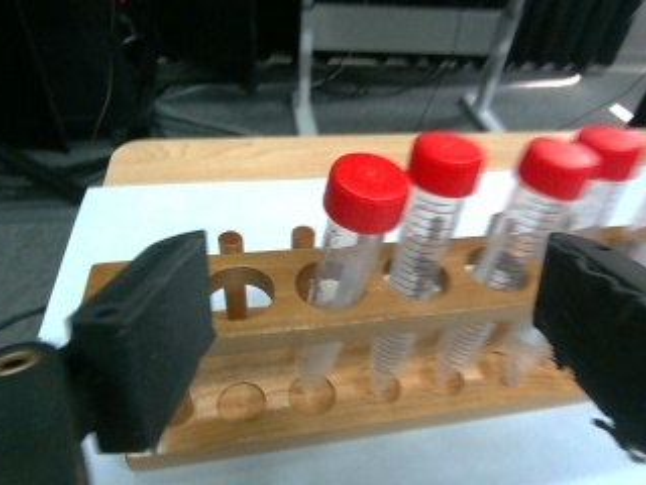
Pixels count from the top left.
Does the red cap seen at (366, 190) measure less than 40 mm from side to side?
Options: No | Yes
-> Yes
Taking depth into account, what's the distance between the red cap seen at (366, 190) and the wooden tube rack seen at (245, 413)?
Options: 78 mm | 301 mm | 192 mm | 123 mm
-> 123 mm
